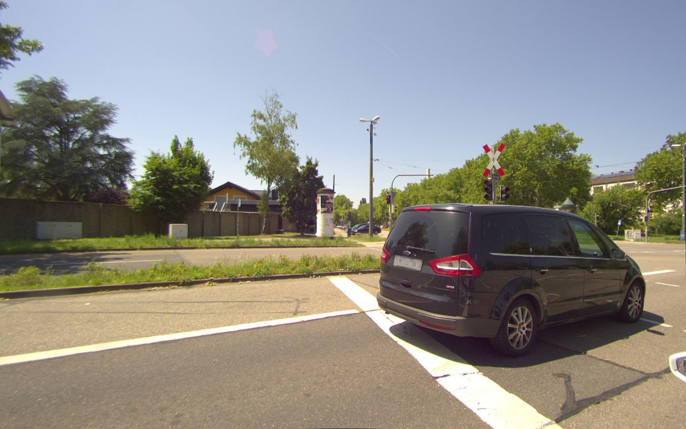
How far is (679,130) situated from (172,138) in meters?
61.4

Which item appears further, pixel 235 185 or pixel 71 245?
pixel 235 185

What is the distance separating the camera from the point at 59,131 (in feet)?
151

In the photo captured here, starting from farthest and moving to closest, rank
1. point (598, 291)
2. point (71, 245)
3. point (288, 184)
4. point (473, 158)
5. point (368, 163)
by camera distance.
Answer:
1. point (473, 158)
2. point (288, 184)
3. point (368, 163)
4. point (71, 245)
5. point (598, 291)

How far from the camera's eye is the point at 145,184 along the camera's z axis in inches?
978

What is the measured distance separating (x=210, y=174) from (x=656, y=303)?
28017mm

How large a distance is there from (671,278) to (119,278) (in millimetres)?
13435

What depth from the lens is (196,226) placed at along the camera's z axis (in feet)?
102

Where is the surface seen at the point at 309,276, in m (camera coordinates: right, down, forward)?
(-0.89, 1.41, 8.73)

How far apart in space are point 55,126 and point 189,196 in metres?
34.3

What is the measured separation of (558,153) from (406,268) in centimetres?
6073

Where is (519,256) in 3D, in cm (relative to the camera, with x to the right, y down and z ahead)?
(200, 44, 406)

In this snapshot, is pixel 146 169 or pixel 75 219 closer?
pixel 75 219

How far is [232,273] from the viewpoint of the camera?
825 cm

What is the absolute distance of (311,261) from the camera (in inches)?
381

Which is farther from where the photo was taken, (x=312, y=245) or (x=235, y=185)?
(x=235, y=185)

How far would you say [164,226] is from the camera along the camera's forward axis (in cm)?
2841

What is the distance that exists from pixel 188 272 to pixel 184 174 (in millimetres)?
20107

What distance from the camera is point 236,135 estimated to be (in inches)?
1369

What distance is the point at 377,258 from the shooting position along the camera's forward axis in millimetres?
3987

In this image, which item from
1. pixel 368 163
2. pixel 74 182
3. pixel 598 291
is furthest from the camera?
pixel 74 182

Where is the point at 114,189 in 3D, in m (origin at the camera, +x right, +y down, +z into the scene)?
(-27.59, -3.15, 42.01)

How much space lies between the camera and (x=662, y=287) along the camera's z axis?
8.07m
